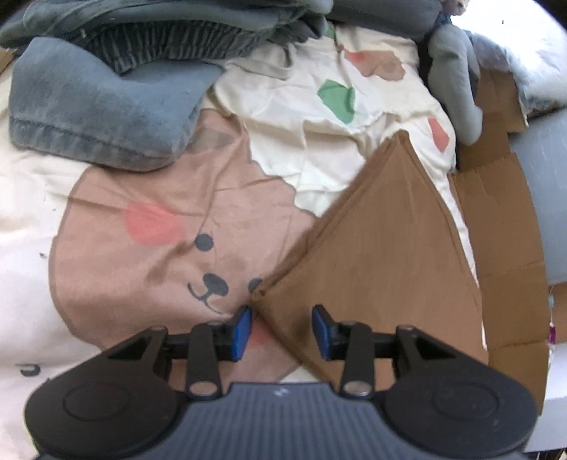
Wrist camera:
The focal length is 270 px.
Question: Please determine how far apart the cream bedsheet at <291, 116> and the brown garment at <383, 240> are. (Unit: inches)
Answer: Around 5.5in

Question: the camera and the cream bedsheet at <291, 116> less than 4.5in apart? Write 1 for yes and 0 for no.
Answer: 0

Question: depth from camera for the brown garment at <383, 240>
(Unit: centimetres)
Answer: Around 23.5cm

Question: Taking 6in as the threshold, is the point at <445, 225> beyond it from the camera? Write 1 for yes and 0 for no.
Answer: 1

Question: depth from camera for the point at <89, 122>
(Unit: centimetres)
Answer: Around 9.3cm

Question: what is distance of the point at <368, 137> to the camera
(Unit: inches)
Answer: Around 10.4in

